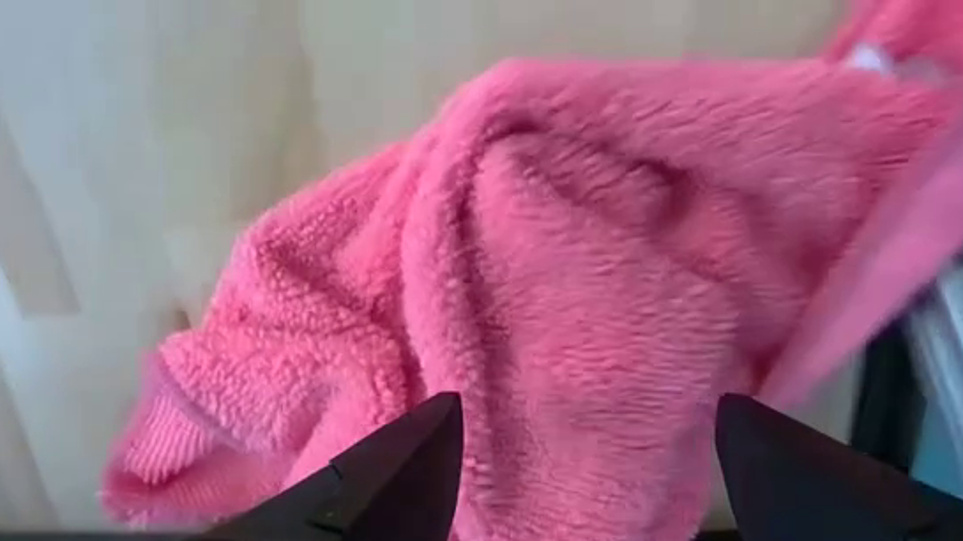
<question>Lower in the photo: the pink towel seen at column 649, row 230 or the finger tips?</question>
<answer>the finger tips</answer>
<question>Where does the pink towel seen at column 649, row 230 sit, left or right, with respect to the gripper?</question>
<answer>right</answer>
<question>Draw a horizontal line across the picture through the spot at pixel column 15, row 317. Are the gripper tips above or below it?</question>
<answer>below</answer>
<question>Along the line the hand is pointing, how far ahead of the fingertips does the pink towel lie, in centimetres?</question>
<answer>3.1 centimetres</answer>
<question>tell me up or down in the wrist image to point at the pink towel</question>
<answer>up</answer>
